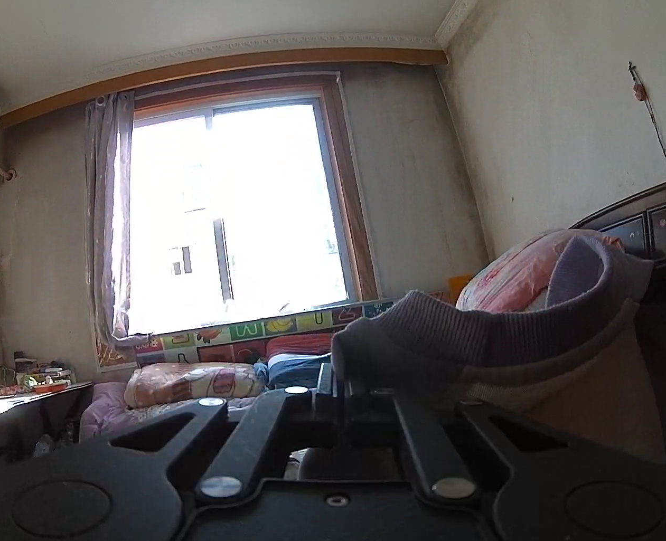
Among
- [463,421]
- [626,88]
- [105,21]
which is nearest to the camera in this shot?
[463,421]

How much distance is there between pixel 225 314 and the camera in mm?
1989

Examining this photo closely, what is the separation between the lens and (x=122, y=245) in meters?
1.824

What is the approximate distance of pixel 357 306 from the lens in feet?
6.594

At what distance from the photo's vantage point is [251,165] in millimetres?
2199

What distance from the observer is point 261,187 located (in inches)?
86.15

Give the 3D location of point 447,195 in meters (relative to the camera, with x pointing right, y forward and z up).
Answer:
(0.687, 2.272, 0.457)

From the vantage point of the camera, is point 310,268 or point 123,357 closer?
point 123,357

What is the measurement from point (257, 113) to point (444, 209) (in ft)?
4.189

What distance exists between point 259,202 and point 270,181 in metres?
0.144

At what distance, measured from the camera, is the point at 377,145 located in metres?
2.250

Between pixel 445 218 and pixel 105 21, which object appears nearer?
pixel 105 21

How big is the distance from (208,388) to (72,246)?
1196 millimetres

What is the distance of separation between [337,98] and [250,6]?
2.613 feet

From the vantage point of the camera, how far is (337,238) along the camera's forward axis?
222.1cm

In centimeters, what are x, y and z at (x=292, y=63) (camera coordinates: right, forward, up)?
(-24.7, 213.1, 124.7)

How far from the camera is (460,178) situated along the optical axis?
231.1cm
